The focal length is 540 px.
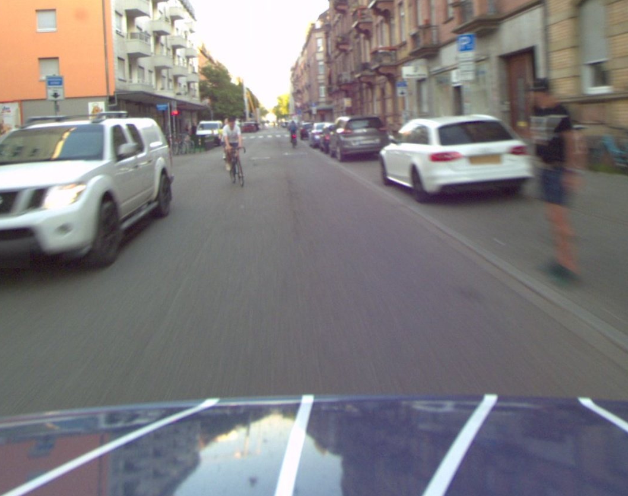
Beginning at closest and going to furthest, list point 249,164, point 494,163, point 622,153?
1. point 494,163
2. point 622,153
3. point 249,164

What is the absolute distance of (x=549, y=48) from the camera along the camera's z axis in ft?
41.5

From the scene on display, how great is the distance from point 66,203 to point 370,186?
27.0 feet

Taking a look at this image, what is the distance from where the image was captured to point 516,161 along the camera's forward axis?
27.0ft

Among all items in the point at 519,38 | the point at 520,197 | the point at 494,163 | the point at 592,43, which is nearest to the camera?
the point at 494,163

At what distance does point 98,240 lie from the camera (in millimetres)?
5996

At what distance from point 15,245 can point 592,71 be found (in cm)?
1180

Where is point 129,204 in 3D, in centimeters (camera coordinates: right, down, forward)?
(-250, -61, 731)

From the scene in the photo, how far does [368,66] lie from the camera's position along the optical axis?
34.4 meters

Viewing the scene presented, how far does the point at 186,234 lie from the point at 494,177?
4.80m

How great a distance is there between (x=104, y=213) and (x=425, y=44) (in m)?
17.8

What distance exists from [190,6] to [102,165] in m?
55.0

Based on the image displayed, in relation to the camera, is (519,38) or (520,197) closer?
(520,197)

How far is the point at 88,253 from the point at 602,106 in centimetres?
1044

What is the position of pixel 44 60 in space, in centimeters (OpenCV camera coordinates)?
(-1544, -1055, 2908)

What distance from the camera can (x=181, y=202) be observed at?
11801 millimetres

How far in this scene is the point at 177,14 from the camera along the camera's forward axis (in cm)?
4626

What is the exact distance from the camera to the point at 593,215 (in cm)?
784

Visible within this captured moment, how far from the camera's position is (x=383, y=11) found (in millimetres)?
27635

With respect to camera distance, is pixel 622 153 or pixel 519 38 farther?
pixel 519 38

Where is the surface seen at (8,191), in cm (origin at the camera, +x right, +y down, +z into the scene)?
(-316, -59, 554)

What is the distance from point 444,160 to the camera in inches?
325
